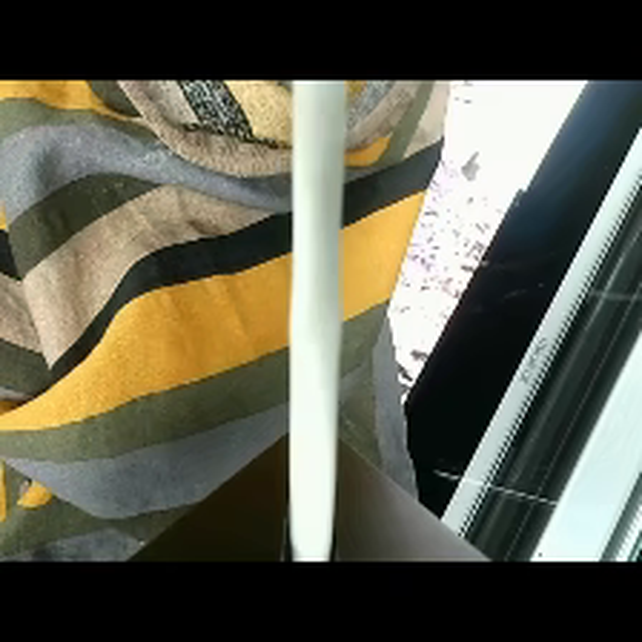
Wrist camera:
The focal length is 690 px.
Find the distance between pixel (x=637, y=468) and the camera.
30.7 cm.

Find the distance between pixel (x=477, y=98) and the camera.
32.0 cm.

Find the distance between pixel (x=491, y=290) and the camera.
31.0 cm.

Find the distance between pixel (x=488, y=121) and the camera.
31.9 cm.

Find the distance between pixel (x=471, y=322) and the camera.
30.7 cm.

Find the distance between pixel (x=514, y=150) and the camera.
31.9 cm.

